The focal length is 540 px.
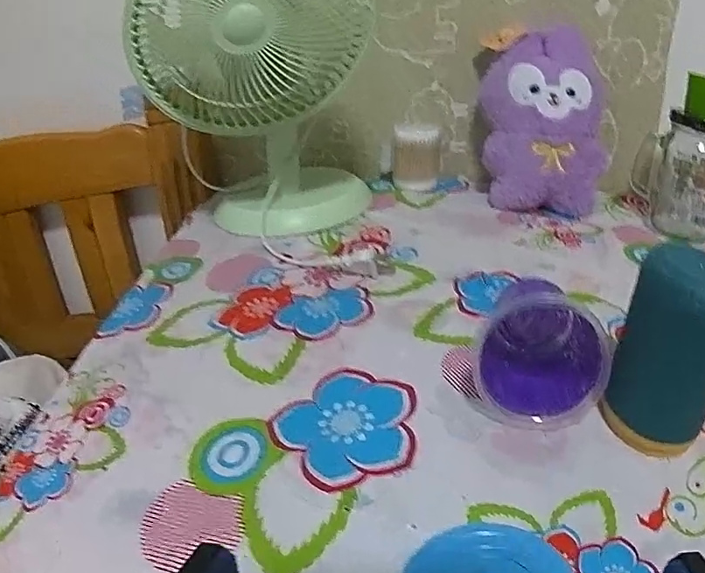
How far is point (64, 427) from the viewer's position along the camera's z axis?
0.312 metres

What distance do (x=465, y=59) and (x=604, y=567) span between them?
563mm

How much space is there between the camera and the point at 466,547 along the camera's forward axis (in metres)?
0.137

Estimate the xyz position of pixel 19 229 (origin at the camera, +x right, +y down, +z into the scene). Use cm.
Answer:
(-51.4, -11.3, 71.5)

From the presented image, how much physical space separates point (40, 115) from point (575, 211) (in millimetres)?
718

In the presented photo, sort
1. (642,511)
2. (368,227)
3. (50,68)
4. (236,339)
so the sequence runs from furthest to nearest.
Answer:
(50,68) > (368,227) > (236,339) > (642,511)

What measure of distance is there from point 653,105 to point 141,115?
64.9cm

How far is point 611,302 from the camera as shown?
1.324 ft

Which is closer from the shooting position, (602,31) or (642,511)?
(642,511)

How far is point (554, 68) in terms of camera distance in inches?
20.85

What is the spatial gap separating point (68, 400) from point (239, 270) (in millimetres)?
194

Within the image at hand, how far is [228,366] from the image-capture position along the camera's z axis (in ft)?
1.173

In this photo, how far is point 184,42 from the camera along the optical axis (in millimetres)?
410

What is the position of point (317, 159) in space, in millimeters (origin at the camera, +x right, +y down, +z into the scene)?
(-47, -163, 676)

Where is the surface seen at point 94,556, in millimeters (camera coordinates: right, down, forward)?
(-138, 127, 227)

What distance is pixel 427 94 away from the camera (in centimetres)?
62.1

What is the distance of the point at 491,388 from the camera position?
0.296m

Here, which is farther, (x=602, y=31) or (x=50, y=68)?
(x=50, y=68)

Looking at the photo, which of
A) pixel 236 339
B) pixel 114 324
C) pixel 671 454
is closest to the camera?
pixel 671 454

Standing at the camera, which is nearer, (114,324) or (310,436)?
(310,436)

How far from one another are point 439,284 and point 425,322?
57 mm

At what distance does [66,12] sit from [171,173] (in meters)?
0.292

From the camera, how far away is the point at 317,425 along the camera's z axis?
30.1 centimetres
